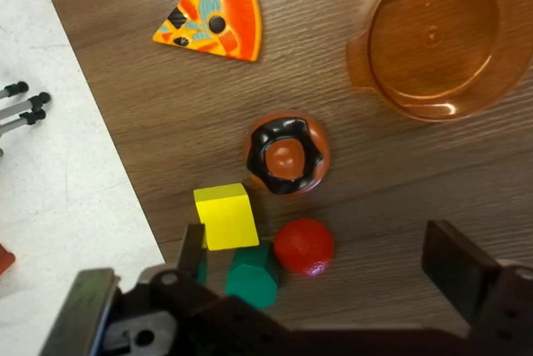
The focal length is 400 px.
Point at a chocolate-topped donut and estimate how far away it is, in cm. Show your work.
Pixel: (285, 153)
Opposite edges: (281, 111), (293, 193)
Span in pixels = sqrt((293 - 281)**2 + (193 - 111)**2) = 83 px
True span ~ 5.5 cm
Depth = focal length * true span / span in pixels = 400 * 5.5 / 83 = 26.5 cm
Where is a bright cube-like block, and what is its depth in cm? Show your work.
Pixel: (227, 218)
Opposite edges: (220, 185), (231, 248)
Span in pixels = sqrt((231 - 220)**2 + (248 - 185)**2) = 64 px
True span ~ 4.7 cm
Depth = focal length * true span / span in pixels = 400 * 4.7 / 64 = 29.4 cm
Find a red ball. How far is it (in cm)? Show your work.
Pixel: (304, 246)
Opposite edges: (273, 244), (334, 248)
Span in pixels = sqrt((334 - 273)**2 + (248 - 244)**2) = 61 px
True span ~ 4.3 cm
Depth = focal length * true span / span in pixels = 400 * 4.3 / 61 = 28.2 cm
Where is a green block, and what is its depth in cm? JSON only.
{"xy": [253, 276], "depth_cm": 28.4}
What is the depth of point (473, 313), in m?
0.13
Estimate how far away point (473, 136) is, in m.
0.26
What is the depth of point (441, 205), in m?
0.28
